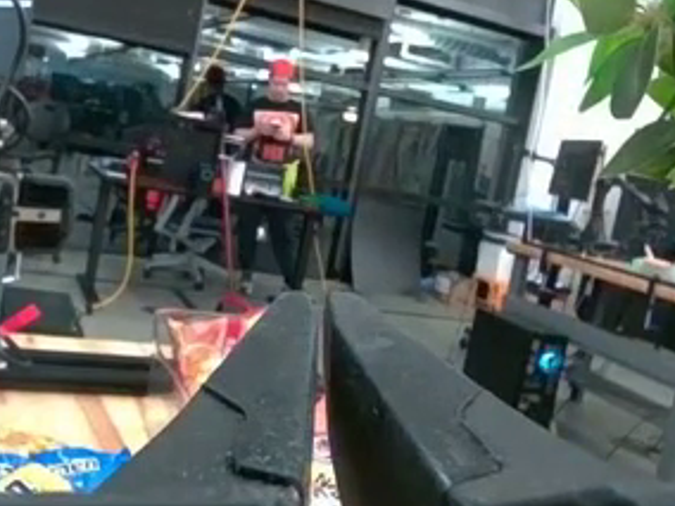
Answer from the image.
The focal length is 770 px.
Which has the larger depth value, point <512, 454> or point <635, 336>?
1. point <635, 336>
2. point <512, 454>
1
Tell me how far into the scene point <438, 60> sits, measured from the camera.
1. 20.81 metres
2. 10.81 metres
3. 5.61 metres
3
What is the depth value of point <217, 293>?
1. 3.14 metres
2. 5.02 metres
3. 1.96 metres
2
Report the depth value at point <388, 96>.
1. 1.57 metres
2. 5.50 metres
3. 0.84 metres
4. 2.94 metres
2
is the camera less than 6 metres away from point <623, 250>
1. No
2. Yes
2
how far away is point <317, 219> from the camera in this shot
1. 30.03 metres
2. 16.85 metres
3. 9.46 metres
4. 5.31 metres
4
